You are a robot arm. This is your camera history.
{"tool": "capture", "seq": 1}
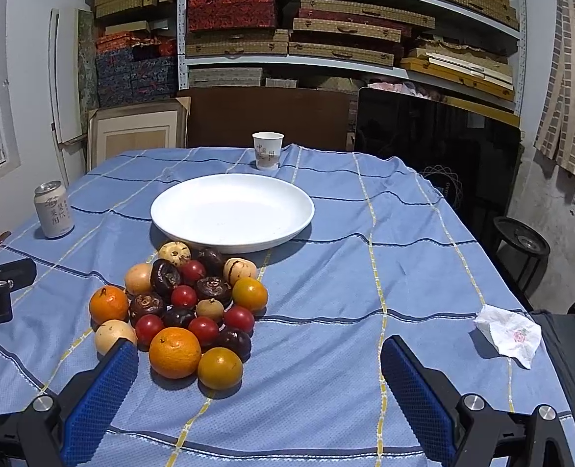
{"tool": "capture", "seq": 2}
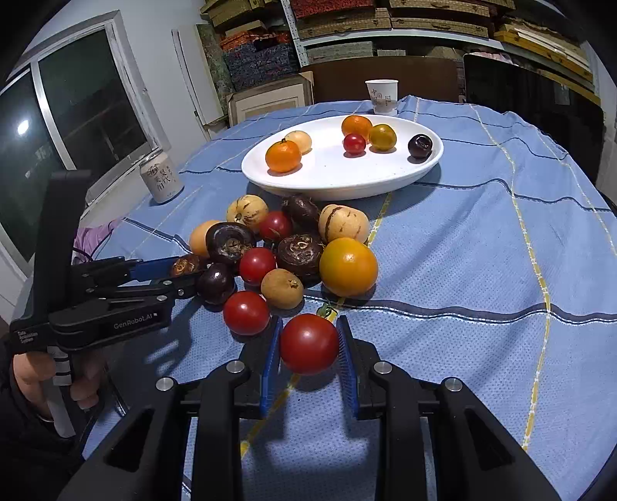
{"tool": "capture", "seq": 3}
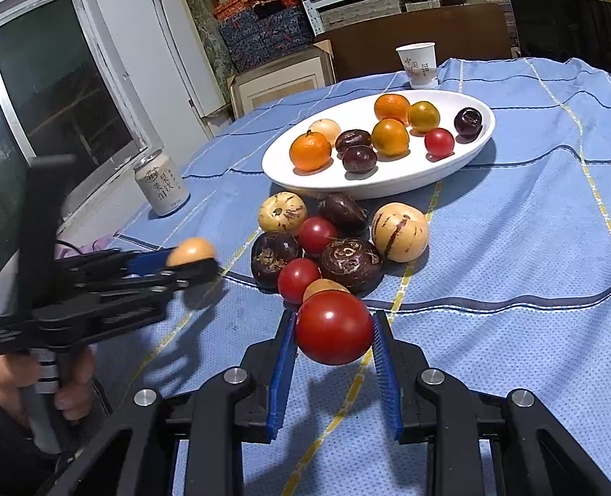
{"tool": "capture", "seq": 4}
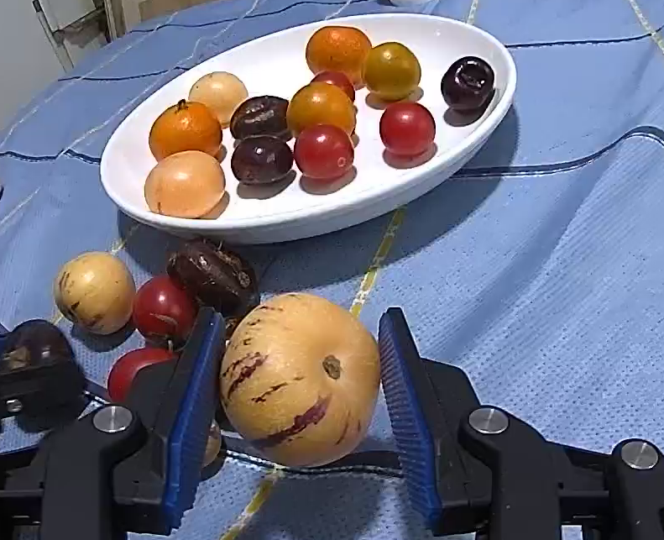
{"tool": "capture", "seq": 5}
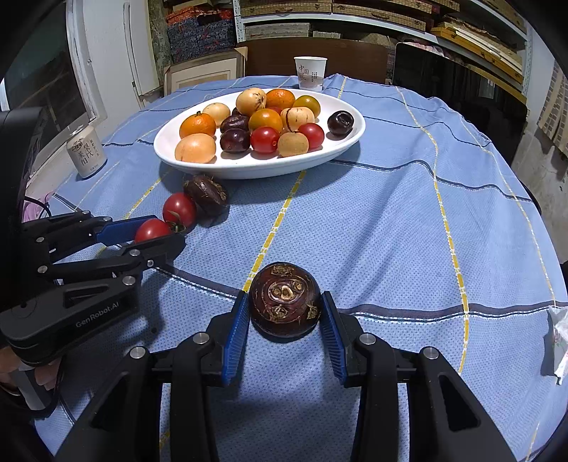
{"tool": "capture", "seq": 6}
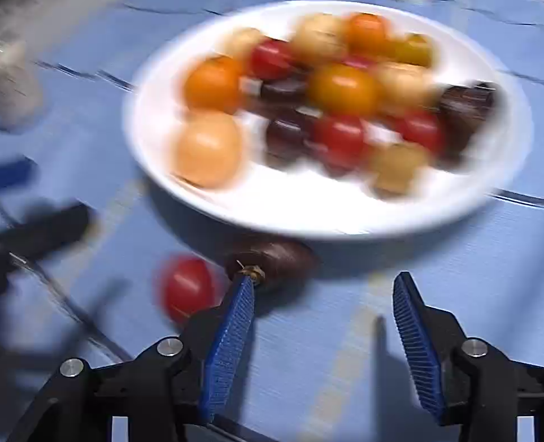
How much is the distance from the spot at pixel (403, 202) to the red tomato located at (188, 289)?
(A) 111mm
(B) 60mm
A
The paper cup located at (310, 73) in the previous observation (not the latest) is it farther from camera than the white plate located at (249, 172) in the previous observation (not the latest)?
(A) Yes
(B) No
A
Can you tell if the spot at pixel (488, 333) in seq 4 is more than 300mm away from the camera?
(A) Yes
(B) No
B
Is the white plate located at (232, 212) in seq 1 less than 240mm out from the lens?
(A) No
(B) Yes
A
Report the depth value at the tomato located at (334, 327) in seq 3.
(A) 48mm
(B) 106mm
B
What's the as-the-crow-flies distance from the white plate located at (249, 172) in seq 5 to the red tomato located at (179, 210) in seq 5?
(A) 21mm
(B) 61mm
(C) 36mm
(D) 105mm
B
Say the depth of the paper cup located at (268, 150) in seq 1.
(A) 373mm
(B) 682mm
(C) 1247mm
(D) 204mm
B
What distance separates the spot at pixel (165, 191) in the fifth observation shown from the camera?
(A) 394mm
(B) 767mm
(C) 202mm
C
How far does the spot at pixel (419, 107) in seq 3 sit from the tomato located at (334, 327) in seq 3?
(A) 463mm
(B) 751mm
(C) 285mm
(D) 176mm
C
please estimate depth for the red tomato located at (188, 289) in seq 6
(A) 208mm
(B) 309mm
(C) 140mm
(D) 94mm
C
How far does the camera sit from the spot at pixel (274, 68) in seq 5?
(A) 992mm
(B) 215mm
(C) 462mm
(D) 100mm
A
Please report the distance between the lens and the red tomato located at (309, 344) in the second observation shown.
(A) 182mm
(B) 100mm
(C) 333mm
B
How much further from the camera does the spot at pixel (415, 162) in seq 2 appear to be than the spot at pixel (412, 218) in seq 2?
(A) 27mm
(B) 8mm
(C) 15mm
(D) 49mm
D
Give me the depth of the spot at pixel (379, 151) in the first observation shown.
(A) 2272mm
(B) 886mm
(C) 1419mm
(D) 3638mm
C
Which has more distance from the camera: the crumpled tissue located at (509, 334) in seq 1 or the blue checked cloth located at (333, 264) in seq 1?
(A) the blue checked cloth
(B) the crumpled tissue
A
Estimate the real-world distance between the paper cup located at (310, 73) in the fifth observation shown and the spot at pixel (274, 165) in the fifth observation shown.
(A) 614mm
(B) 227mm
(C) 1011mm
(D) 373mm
D
